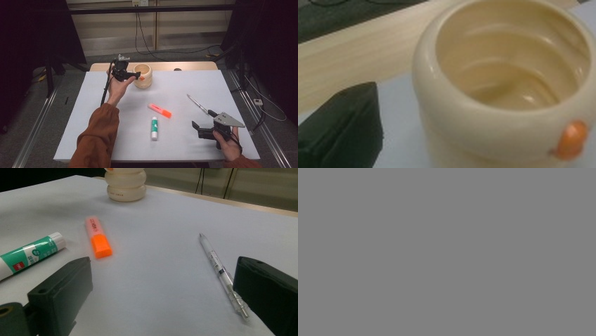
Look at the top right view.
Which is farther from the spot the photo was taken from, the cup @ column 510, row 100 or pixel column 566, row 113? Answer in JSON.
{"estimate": "cup @ column 510, row 100"}
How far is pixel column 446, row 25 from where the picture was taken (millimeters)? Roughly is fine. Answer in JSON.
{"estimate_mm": 171}
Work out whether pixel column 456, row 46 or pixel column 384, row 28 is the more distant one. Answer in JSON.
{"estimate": "pixel column 384, row 28"}
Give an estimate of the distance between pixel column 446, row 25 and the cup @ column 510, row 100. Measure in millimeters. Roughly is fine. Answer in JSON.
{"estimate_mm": 76}
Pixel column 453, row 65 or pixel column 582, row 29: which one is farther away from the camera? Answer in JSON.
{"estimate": "pixel column 453, row 65"}
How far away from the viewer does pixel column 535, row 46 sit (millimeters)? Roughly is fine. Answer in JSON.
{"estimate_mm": 192}
